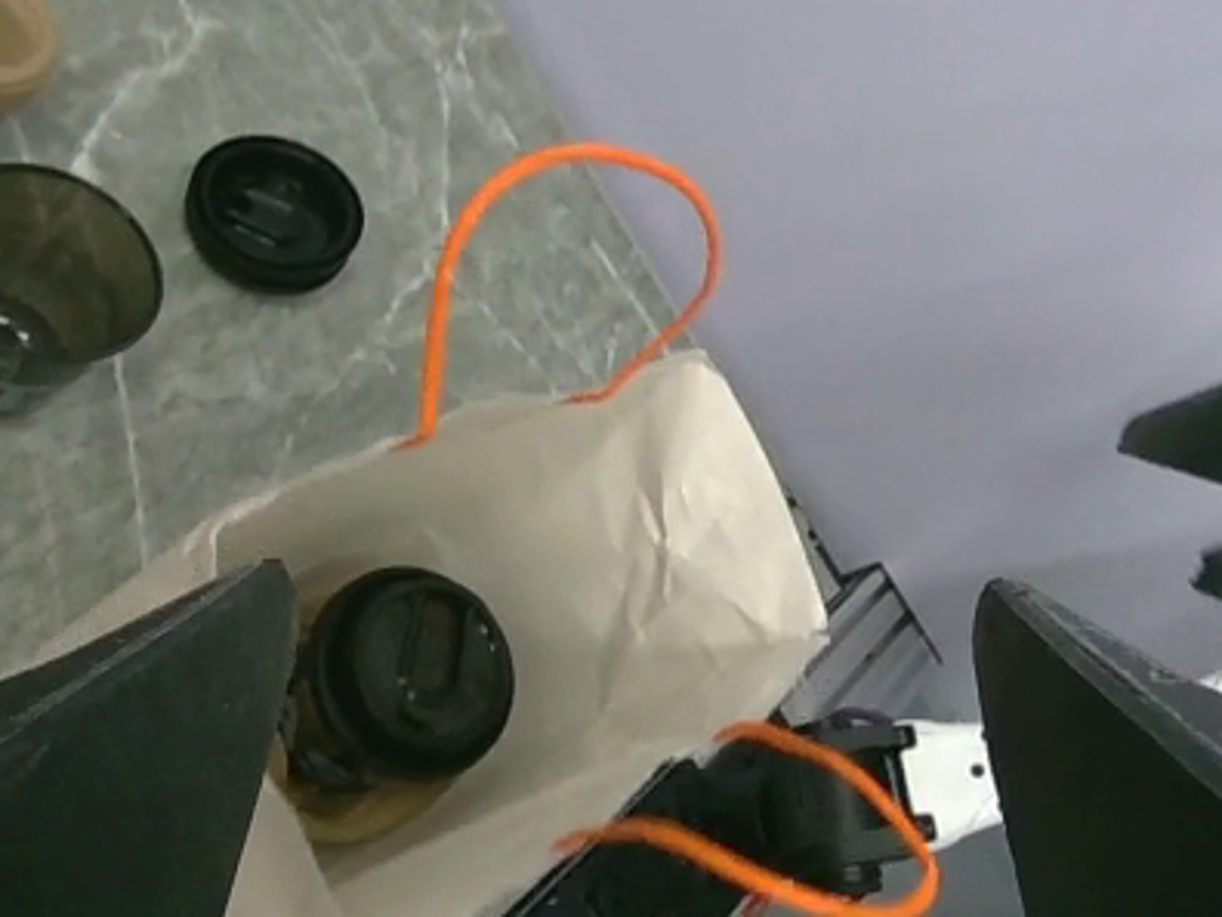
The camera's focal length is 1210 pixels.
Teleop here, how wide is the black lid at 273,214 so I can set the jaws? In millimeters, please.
~88 millimeters
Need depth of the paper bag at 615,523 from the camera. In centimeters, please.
~48.1 centimeters
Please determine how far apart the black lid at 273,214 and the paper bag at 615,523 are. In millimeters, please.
~308 millimeters
